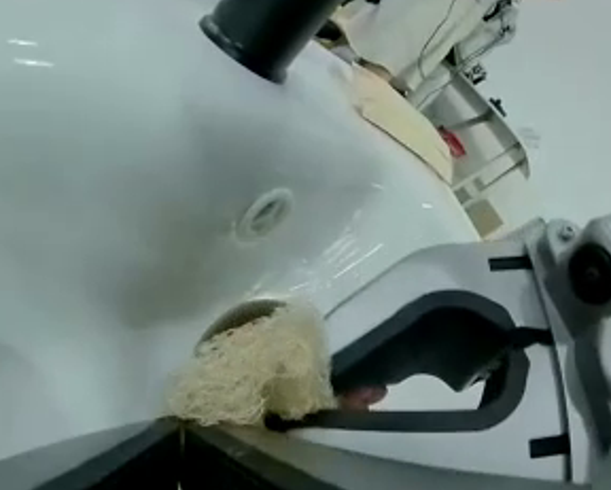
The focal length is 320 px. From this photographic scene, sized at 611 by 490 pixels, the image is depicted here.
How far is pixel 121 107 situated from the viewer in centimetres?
7.7

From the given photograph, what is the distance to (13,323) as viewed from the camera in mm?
73

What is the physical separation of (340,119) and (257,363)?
0.463ft

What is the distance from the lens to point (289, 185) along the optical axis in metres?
0.14

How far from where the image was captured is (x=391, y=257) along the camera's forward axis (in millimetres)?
217

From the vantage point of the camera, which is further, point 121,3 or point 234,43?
point 234,43

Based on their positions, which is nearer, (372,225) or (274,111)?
(274,111)

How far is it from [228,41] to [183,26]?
0.02m

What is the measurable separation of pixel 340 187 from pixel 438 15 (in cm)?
118.7

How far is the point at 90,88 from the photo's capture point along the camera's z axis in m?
0.07

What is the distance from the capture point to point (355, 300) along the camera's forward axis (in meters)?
0.13

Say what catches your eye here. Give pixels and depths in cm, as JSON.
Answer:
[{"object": "scrubber", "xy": [249, 368], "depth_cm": 11.3}]

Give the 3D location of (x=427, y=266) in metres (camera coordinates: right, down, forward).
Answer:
(0.049, 0.008, 0.134)

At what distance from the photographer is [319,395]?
10.9 cm

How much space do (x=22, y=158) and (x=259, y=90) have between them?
0.09m

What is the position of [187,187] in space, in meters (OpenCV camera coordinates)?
(-0.038, -0.020, 0.101)

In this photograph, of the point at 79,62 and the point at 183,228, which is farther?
the point at 183,228

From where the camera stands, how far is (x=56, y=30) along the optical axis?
0.06m
